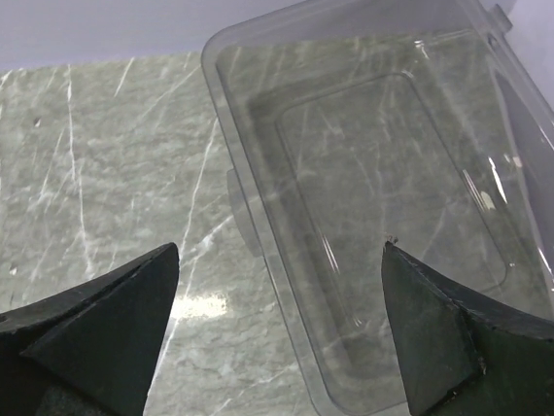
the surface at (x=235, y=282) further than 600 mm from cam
No.
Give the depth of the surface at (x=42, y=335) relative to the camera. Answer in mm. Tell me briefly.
In camera coordinates, the surface at (x=42, y=335) has a depth of 72 mm.
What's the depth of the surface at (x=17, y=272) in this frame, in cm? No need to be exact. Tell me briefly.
The distance between the lens and the surface at (x=17, y=272) is 46 cm.
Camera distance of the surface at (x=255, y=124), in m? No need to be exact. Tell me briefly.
The distance between the lens and the surface at (x=255, y=124) is 0.49 m.
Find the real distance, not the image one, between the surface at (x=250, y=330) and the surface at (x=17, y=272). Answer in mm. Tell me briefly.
From the surface at (x=250, y=330) to the surface at (x=17, y=272) it is 287 mm.
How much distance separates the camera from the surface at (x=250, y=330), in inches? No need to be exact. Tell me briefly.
Looking through the camera, the surface at (x=250, y=330) is about 16 in away.
